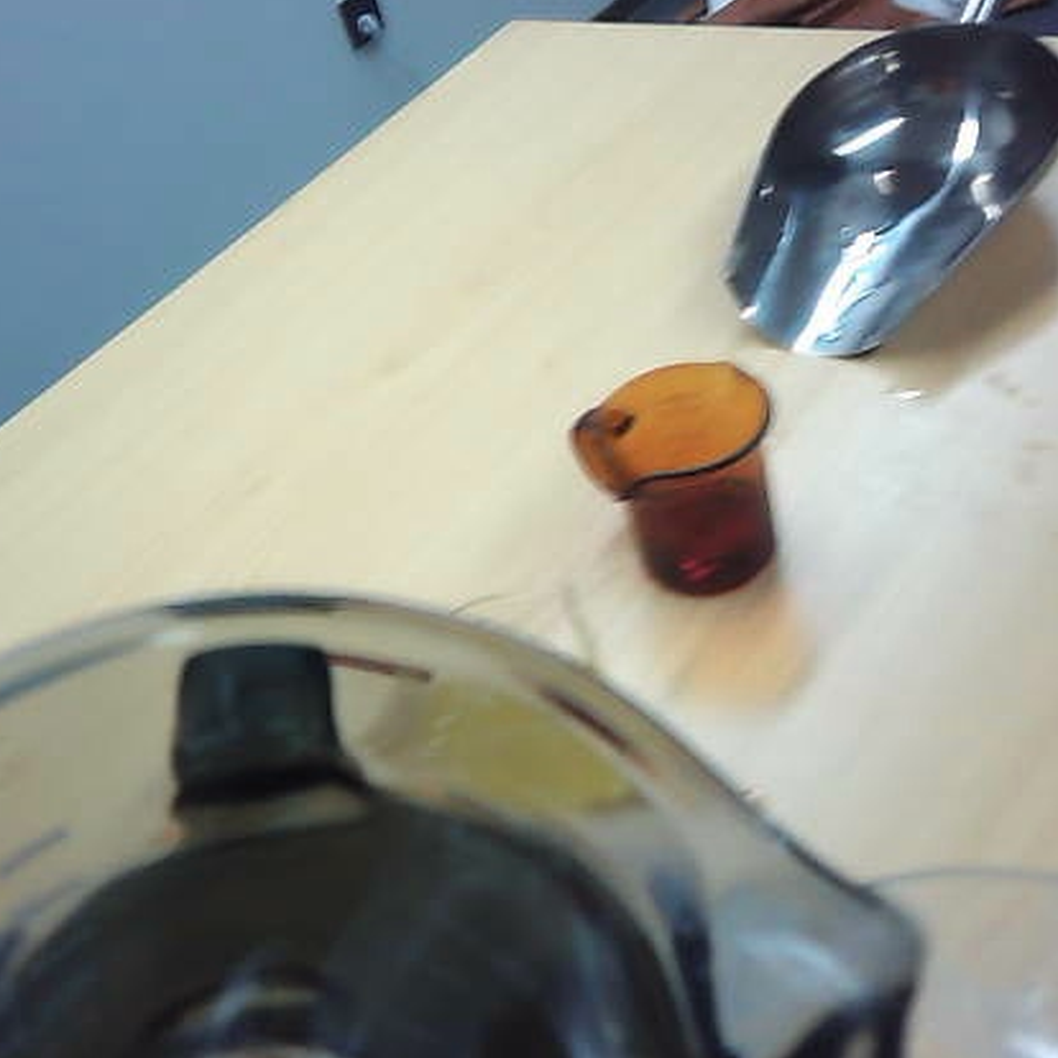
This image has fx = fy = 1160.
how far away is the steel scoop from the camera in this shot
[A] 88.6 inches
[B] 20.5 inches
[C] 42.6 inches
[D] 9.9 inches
[B] 20.5 inches
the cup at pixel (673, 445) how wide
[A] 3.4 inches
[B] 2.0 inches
[B] 2.0 inches
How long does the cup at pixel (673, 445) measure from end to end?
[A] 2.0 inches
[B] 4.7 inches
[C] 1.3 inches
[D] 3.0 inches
[D] 3.0 inches
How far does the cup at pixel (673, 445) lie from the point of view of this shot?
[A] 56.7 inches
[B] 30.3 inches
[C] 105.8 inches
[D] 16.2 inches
[D] 16.2 inches
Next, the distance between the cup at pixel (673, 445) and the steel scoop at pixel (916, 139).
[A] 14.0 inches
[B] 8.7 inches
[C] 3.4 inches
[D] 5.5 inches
[B] 8.7 inches
